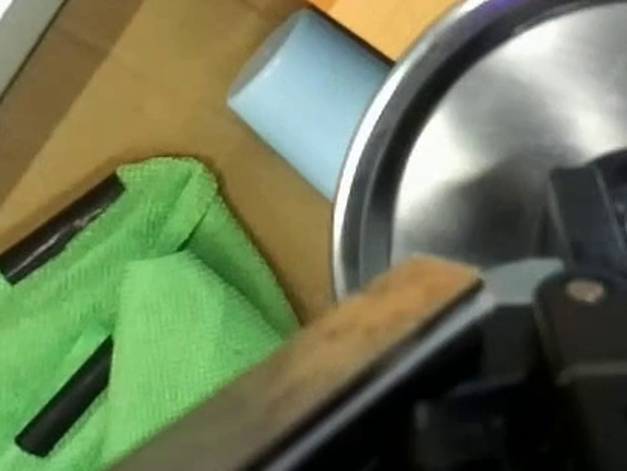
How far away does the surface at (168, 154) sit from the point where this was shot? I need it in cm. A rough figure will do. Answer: 37 centimetres
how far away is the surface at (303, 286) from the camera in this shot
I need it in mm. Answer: 392 millimetres
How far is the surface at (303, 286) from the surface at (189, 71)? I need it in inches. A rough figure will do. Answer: 3 inches
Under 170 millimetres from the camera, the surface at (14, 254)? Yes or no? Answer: No
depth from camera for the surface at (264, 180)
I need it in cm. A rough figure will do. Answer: 37 centimetres
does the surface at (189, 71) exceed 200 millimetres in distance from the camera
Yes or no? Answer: Yes
